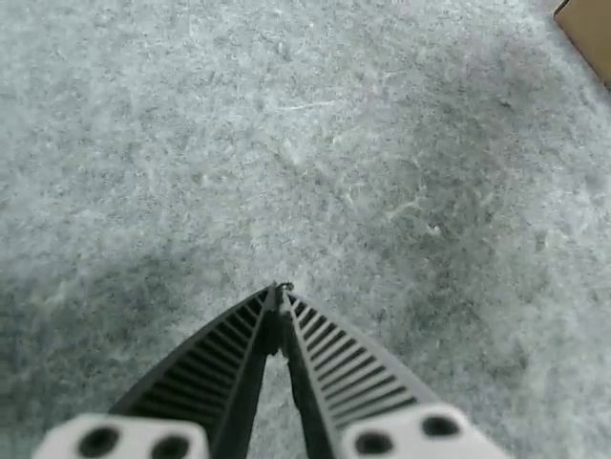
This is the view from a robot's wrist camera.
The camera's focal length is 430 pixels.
How far does the point at x=389, y=37 lie from the point of view of this shot? Use cm.
25.8
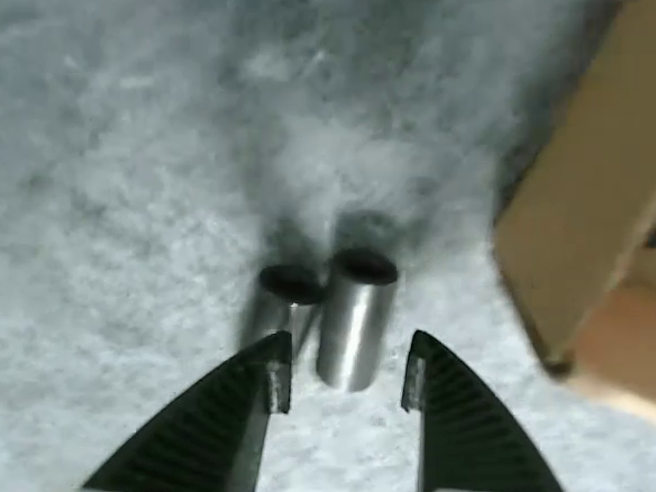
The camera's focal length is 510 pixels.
How far does the point at x=597, y=279 lie from the point of view of this shot? Use cm.
8.1
